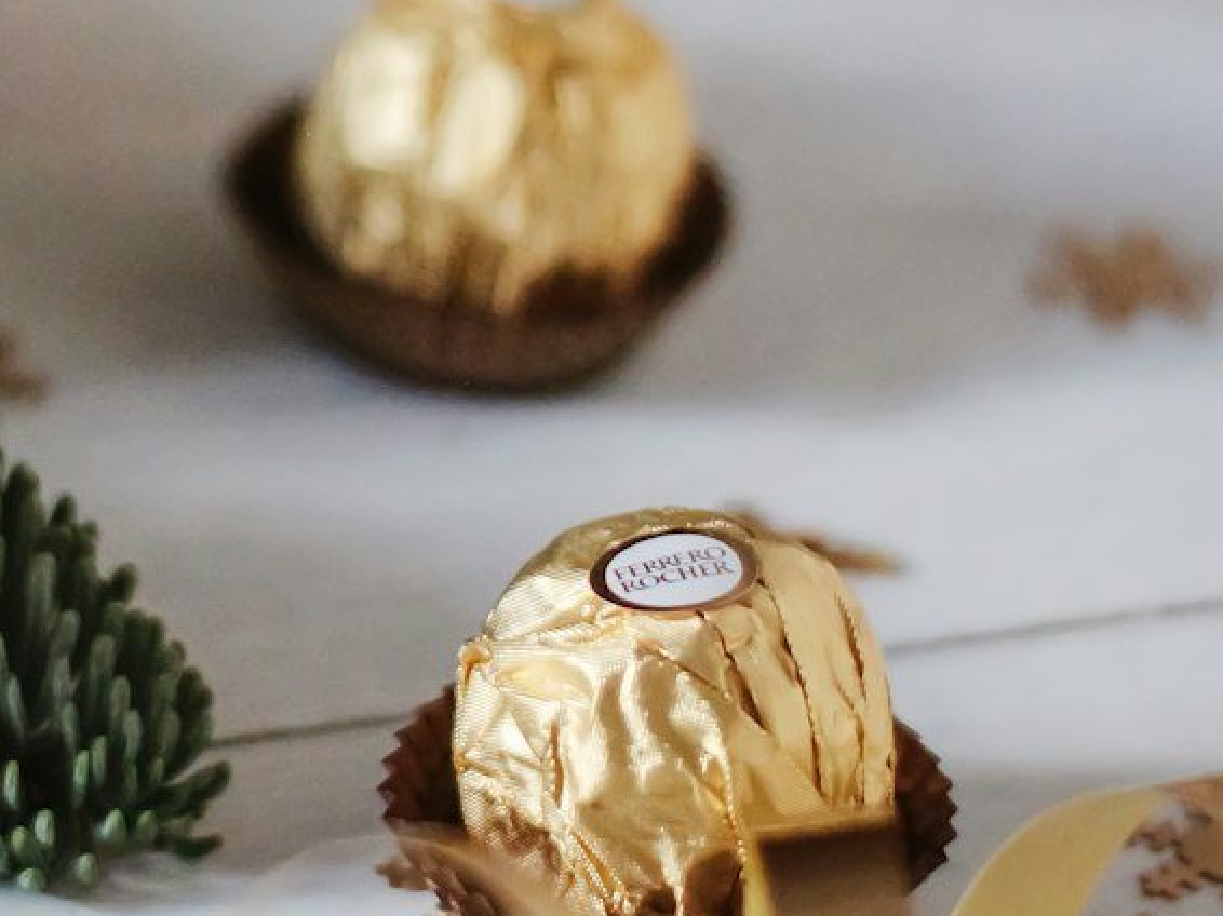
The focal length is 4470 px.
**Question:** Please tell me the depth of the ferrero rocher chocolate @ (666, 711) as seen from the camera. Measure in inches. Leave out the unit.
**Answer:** 13

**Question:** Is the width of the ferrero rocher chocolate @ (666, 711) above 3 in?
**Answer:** No.

